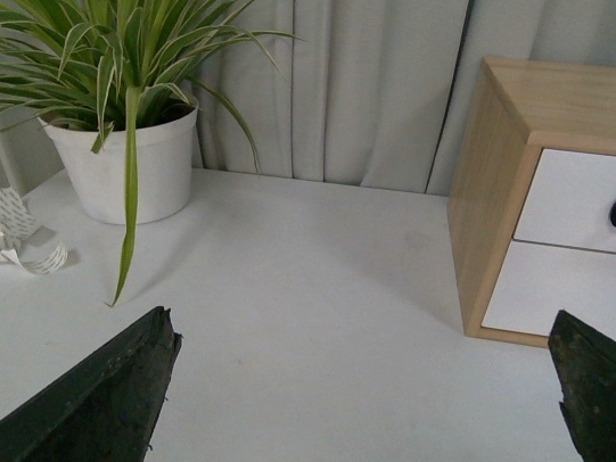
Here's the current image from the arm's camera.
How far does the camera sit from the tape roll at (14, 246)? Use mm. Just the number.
514
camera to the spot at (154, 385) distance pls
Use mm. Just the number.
88
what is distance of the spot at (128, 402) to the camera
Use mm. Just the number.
79
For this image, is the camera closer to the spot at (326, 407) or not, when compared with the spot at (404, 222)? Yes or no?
Yes.
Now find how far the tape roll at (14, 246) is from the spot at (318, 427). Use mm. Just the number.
401
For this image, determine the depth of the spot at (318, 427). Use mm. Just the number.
350
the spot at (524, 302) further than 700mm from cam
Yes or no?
No.
